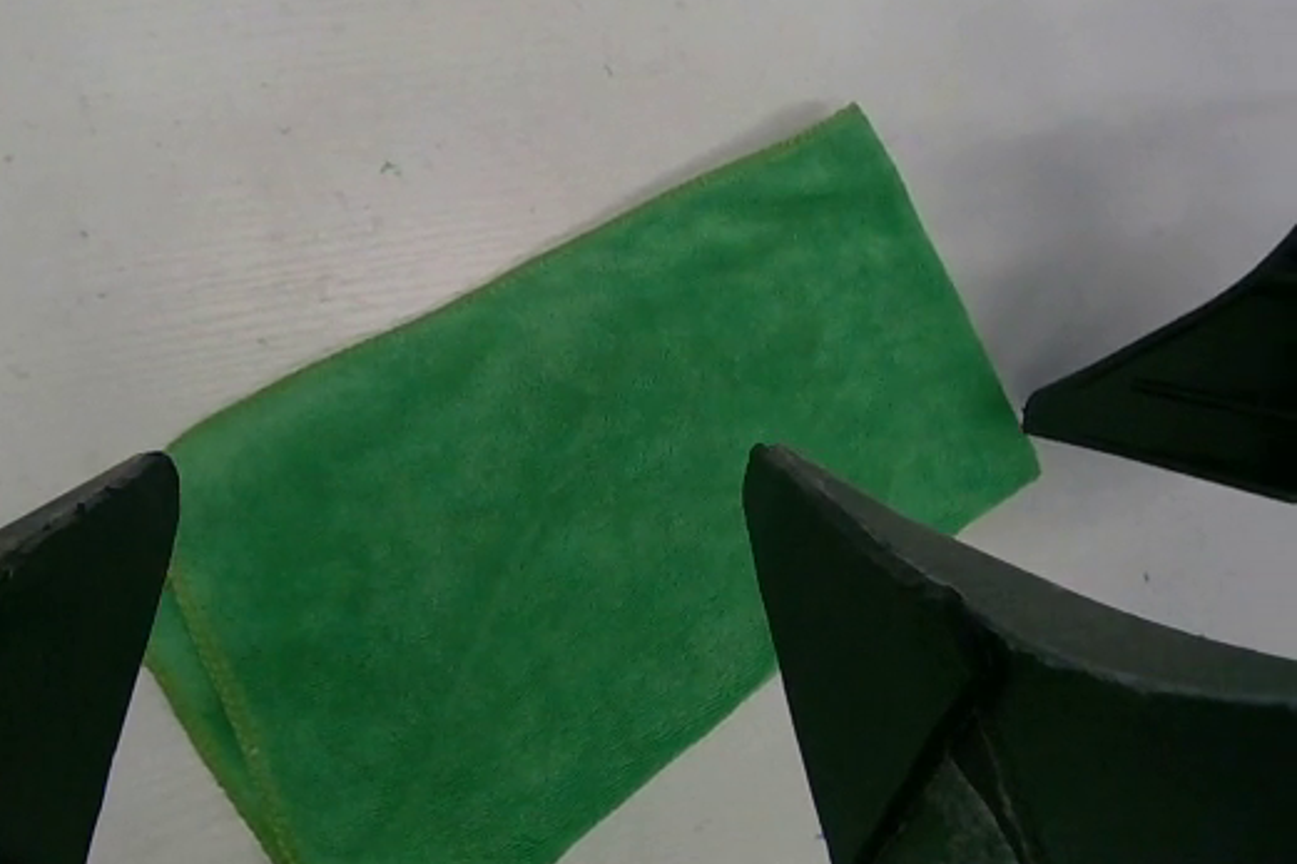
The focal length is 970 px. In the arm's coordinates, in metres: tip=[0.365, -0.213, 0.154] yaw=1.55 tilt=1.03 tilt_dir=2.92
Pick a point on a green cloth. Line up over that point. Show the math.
Green cloth: pixel (459, 606)
Where the gripper would land: (328, 457)
Offset right in the image ~ 0.039 m
Offset up in the image ~ -0.042 m
Image right, in the arm's axes = (cos(yaw), sin(yaw)) = (cos(1.55), sin(1.55)) = (0.021, 1.000)
Image up, in the arm's axes = (-sin(yaw), cos(yaw)) = (-1.000, 0.021)
Move = offset right * image right + offset up * image up = 0.039 * (0.021, 1.000) + (-0.042) * (-1.000, 0.021) = (0.043, 0.038) m
Target = tip + move = (0.365, -0.213) + (0.043, 0.038) = (0.408, -0.175) m
Length of the move = sqrt(0.043**2 + 0.038**2) = 0.057 m
Lined up before the move (within 0.02 m)? 0.057 >= 0.02, so no
